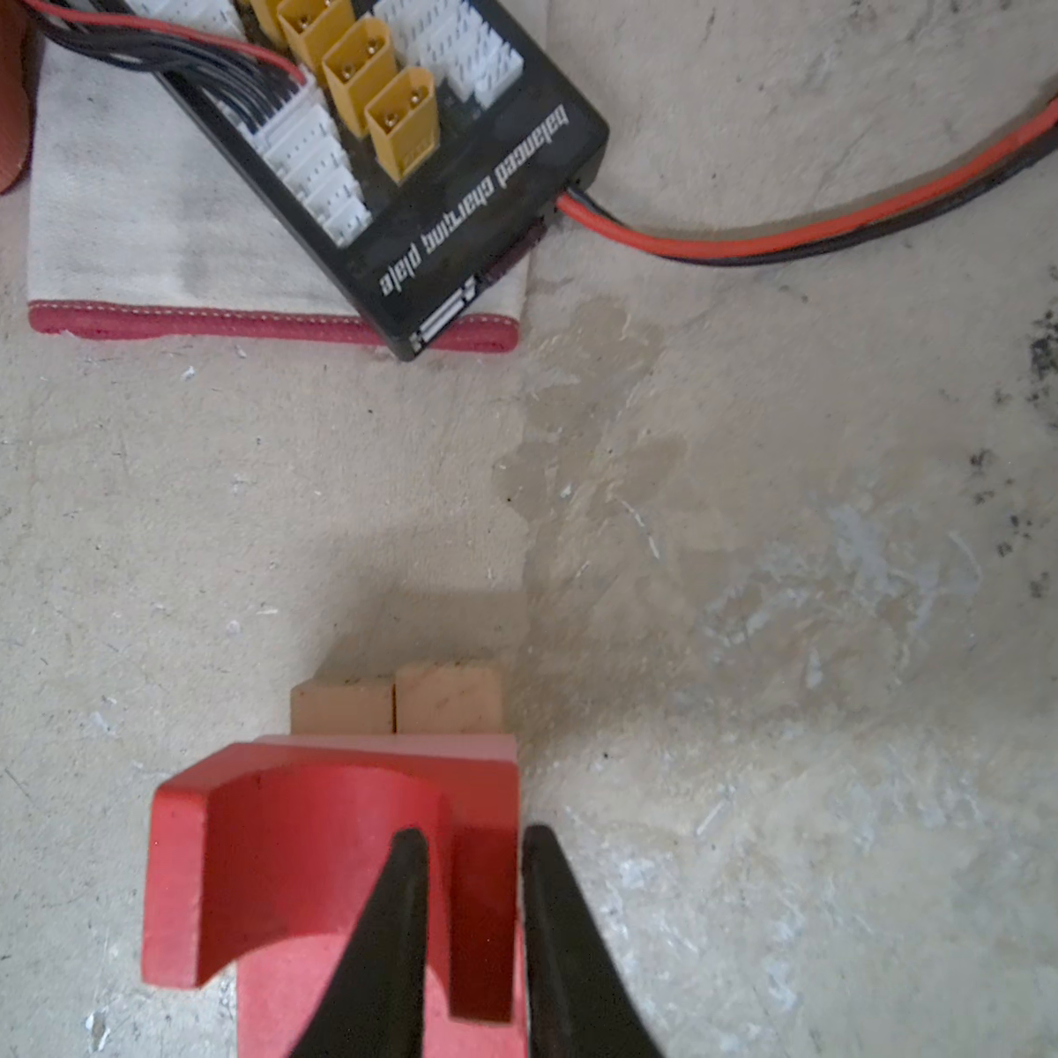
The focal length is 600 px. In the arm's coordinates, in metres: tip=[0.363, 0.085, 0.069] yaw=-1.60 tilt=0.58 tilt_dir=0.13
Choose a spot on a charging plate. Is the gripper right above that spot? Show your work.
Charging plate: at (428, 156)
Going straight down, the gripper lands at: (461, 866)
Gap right in the picture ≈ -0.011 m
Gap up in the picture ≈ 0.135 m
Picture right, in the arm's axes = (cos(yaw), sin(yaw)) = (cos(-1.60), sin(-1.60)) = (-0.029, -1.000)
Picture up, in the arm's axes = (-sin(yaw), cos(yaw)) = (1.000, -0.029)
Move = gap right × picture right + gap up × picture up = -0.011 × (-0.029, -1.000) + 0.135 × (1.000, -0.029) = (0.135, 0.007) m
New position = tip + move = (0.363, 0.085) + (0.135, 0.007) = (0.498, 0.092) m
Distance to move = √(0.135² + 0.007²) = 0.135 m
Lined up (within 0.02 m)? 0.135 ≥ 0.02, so no
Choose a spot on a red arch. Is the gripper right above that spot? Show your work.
Red arch: at (300, 853)
Going straight down, the gripper lands at: (461, 866)
Gap right in the picture ≈ -0.030 m
Gap up in the picture ≈ -0.002 m
Picture right, in the arm's axes = (cos(yaw), sin(yaw)) = (cos(-1.60), sin(-1.60)) = (-0.029, -1.000)
Picture up, in the arm's axes = (-sin(yaw), cos(yaw)) = (1.000, -0.029)
Move = gap right × picture right + gap up × picture up = -0.030 × (-0.029, -1.000) + (-0.002) × (1.000, -0.029) = (-0.001, 0.030) m
New position = tip + move = (0.363, 0.085) + (-0.001, 0.030) = (0.362, 0.115) m
Distance to move = √((-0.001)² + 0.030²) = 0.030 m
Lined up (within 0.02 m)? 0.030 ≥ 0.02, so no
